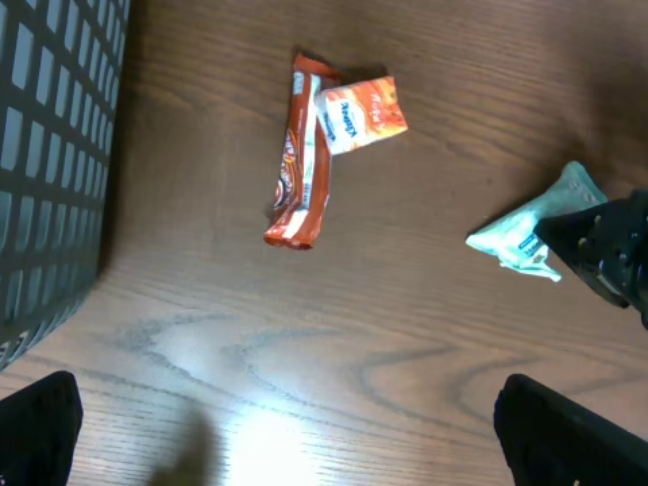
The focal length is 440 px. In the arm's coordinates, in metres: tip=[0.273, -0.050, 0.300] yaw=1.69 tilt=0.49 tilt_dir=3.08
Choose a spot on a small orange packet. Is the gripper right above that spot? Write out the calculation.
Small orange packet: pixel (304, 173)
Spot straight below the gripper: (253, 288)
Offset right in the picture: about 0.042 m
Offset up in the picture: about 0.101 m
Picture right, in the arm's axes = (cos(yaw), sin(yaw)) = (cos(1.69), sin(1.69)) = (-0.119, 0.993)
Picture up, in the arm's axes = (-sin(yaw), cos(yaw)) = (-0.993, -0.119)
Move = offset right * picture right + offset up * picture up = 0.042 * (-0.119, 0.993) + 0.101 * (-0.993, -0.119) = (-0.105, 0.030) m
Target = tip + move = (0.273, -0.050) + (-0.105, 0.030) = (0.168, -0.020) m
Length of the move = sqrt((-0.105)^2 + 0.030^2) = 0.109 m
Lined up (within 0.02 m)? 0.109 >= 0.02, so no
